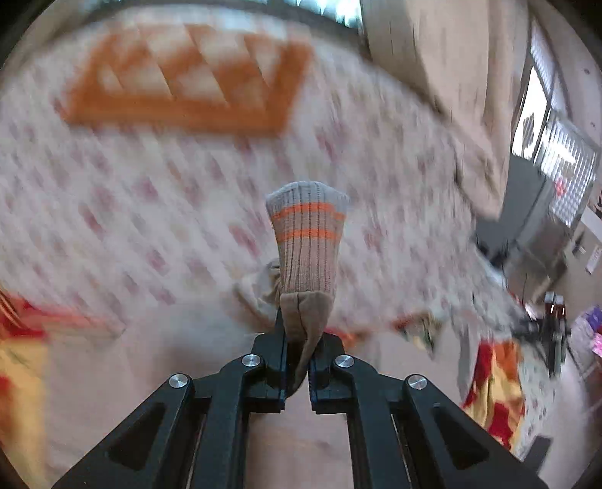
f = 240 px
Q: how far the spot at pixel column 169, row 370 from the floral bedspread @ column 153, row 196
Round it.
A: roughly 0.24 metres
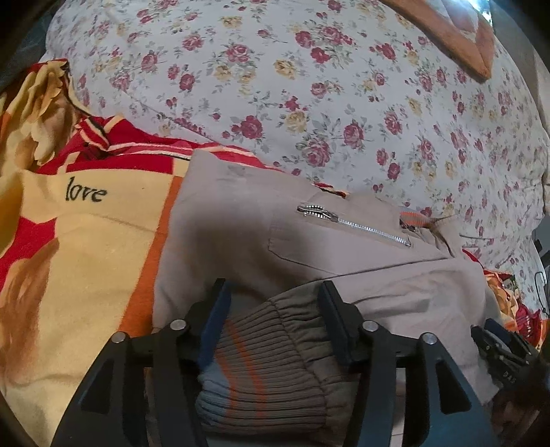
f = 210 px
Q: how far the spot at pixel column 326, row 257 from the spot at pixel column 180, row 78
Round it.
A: roughly 0.24 metres
